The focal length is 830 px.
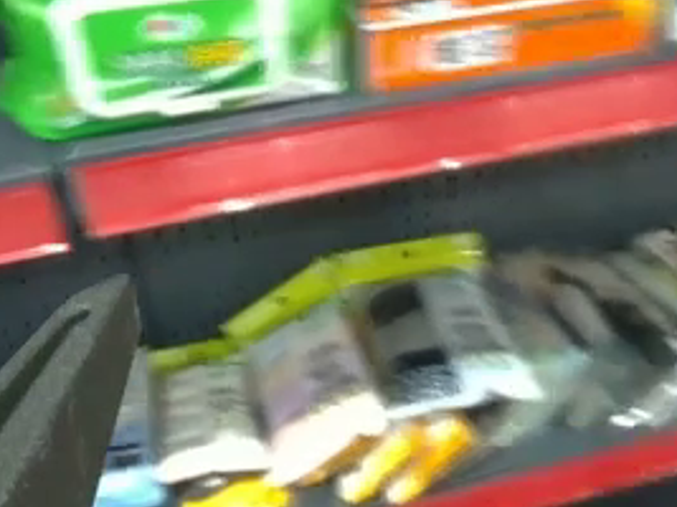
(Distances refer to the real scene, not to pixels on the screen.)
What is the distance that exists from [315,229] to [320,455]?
0.831 ft

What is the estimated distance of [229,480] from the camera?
781mm

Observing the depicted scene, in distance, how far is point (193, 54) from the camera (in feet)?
1.548

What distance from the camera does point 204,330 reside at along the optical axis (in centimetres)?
93.3

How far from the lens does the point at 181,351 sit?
2.968ft

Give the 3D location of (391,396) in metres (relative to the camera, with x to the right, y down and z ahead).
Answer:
(0.046, 0.129, 0.750)

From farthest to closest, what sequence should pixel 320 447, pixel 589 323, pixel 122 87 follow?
pixel 589 323, pixel 320 447, pixel 122 87

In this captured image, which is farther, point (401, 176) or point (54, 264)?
point (54, 264)

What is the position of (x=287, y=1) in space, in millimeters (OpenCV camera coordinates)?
(-27, -133, 467)

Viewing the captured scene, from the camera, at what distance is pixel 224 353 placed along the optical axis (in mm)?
897

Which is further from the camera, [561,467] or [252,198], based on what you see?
[561,467]

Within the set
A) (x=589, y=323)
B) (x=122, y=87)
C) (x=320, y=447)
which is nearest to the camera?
(x=122, y=87)

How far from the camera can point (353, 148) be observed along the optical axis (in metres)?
0.502

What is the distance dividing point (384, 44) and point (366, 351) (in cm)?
38.1

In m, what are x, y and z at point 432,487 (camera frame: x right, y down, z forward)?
(0.084, 0.217, 0.761)

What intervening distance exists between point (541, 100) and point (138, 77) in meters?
0.236

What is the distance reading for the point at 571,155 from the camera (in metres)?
0.925

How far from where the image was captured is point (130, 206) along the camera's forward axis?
0.483m

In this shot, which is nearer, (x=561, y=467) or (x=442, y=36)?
(x=442, y=36)

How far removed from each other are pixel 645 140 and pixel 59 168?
2.228ft

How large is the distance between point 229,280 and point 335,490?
0.853 ft

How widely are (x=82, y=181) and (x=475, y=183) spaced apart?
20.80 inches

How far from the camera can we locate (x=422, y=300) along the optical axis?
837mm
